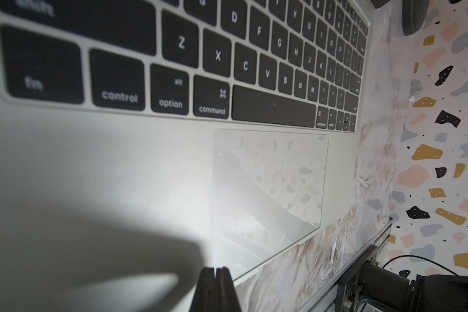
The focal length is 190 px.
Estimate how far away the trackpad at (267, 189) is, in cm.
12.7
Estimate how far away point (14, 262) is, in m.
0.056
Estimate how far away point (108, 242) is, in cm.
7.1
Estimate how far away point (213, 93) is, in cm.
9.1
